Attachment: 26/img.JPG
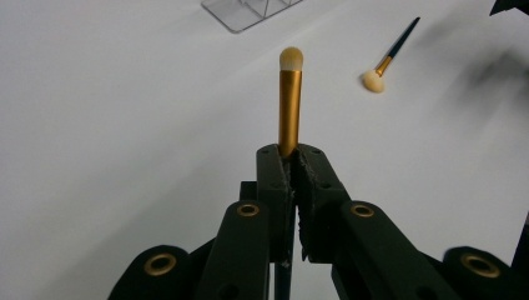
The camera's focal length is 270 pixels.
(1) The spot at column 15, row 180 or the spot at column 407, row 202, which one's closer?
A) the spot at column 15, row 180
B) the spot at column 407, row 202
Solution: A
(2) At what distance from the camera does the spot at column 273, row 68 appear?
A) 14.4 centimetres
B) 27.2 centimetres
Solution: B
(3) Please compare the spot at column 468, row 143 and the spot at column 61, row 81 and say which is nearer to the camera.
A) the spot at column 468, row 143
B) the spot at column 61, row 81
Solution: B
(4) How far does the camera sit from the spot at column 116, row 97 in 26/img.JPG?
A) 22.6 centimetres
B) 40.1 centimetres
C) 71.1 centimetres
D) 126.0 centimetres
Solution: A
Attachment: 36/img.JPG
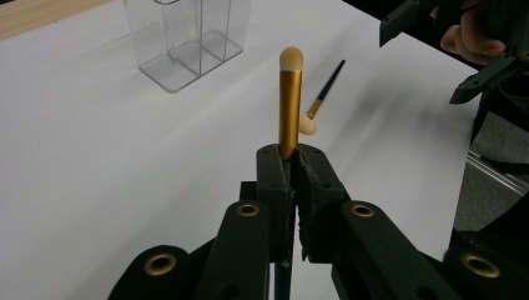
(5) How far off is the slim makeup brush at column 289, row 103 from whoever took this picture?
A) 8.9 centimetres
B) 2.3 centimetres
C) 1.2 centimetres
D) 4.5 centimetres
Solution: A
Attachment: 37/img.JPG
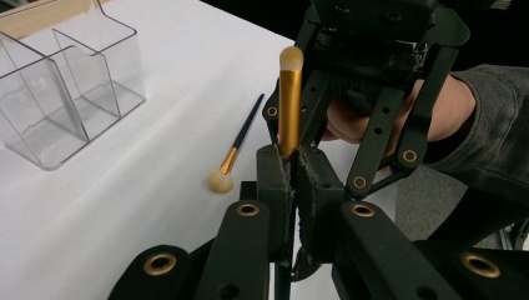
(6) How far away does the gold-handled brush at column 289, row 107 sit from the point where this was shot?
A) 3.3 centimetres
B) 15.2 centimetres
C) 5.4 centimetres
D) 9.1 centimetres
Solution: D
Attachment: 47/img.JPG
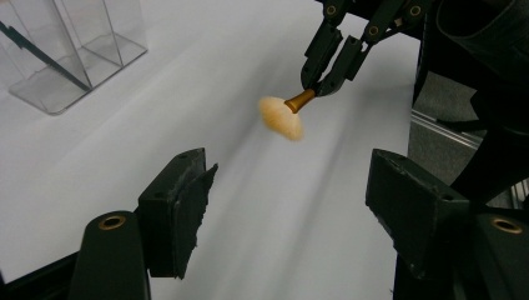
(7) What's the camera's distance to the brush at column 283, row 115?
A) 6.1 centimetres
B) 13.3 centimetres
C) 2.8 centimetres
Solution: B
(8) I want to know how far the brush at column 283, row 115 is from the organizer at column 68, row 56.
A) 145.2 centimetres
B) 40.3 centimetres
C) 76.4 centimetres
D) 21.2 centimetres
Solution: D
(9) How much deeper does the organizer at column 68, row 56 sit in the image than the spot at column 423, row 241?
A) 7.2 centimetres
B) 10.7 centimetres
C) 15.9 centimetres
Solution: C
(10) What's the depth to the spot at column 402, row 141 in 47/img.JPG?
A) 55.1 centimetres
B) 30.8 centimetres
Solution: B
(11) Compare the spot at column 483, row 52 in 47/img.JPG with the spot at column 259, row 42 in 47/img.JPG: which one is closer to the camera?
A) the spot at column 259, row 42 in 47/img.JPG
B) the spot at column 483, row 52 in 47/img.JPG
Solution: B
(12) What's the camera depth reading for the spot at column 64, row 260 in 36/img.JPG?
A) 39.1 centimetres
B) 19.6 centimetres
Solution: B
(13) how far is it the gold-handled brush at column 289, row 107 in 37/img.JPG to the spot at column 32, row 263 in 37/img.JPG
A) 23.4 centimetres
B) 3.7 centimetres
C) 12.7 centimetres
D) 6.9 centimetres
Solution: A
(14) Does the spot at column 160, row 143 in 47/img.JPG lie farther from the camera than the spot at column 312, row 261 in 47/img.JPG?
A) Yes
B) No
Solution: A
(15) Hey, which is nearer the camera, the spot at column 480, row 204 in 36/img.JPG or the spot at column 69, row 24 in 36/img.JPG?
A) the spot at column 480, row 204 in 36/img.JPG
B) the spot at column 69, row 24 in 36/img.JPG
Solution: B
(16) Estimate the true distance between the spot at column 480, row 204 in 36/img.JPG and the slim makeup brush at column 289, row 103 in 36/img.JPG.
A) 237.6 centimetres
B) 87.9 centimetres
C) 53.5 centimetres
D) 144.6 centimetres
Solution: D
